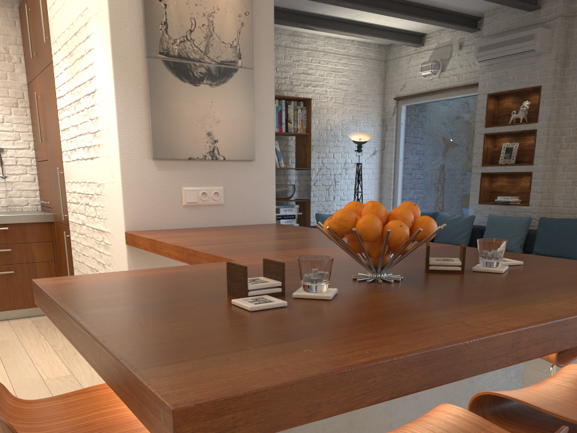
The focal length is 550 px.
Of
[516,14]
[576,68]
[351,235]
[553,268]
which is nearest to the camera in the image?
[351,235]

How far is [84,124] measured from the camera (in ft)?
12.1

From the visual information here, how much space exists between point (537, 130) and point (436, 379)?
5.94 metres

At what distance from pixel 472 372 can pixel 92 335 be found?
71cm

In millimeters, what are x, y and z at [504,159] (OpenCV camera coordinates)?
(2507, -637, 6622)

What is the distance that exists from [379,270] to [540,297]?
421 millimetres

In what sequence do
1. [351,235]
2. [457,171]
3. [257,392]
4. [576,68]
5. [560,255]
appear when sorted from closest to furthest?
[257,392] < [351,235] < [560,255] < [576,68] < [457,171]

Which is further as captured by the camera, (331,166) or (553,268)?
(331,166)

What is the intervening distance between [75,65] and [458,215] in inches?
182

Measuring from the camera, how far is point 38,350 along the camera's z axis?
12.7 feet

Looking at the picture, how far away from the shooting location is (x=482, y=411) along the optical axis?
4.56ft

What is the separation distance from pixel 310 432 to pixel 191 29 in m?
2.58

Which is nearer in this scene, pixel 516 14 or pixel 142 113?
pixel 142 113

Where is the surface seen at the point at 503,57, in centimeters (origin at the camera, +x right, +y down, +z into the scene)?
(234, -169, 642)

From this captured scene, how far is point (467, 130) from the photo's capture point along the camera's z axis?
24.1ft

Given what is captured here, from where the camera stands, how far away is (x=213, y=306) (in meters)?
1.24

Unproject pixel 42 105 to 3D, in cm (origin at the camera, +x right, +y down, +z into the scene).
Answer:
(-205, -90, 481)

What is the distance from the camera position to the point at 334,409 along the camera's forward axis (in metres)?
0.80

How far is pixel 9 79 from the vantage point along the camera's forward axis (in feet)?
17.3

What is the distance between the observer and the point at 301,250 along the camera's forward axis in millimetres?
2249

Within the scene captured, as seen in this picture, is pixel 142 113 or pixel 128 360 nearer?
pixel 128 360

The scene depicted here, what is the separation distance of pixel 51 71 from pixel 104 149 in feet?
4.73

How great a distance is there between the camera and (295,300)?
4.26ft
